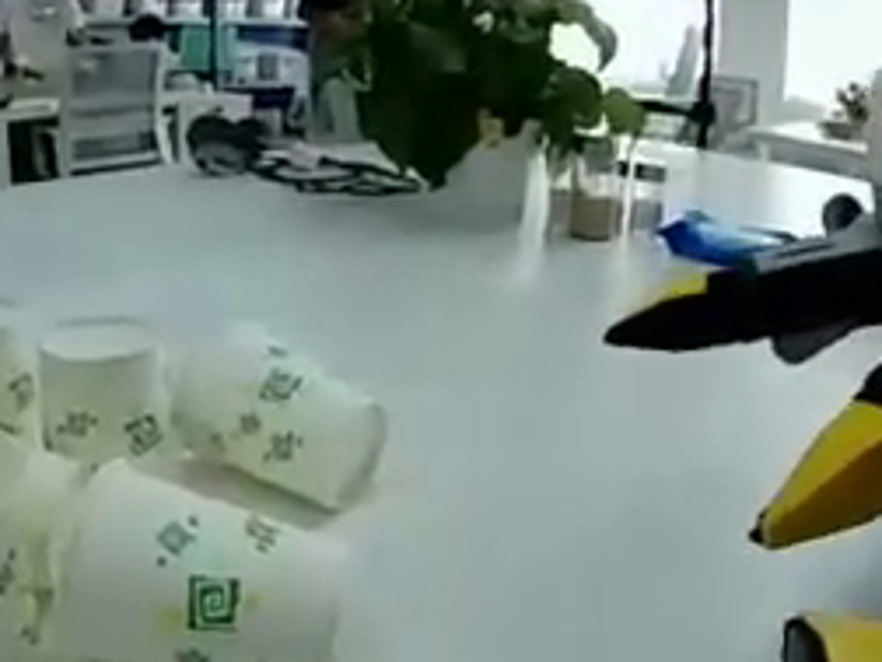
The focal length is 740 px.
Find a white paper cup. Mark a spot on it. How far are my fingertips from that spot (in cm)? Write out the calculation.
Where the fingertips would meet: at (346, 576), depth ~ 12.4 cm
White paper cup: at (267, 415), depth ~ 31.7 cm
Ahead = object depth - fingertip depth = 31.7 - 12.4 = 19.3 cm
Right of the fingertips ~ -3.8 cm
Down from the fingertips ~ 0.3 cm
Total distance = sqrt(ahead**2 + right**2 + down**2) = sqrt(19.3**2 + (-3.8)**2 + 0.3**2) = 19.7 cm
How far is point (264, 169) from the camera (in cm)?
118.6
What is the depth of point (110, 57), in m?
2.91
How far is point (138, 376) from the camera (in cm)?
28.9
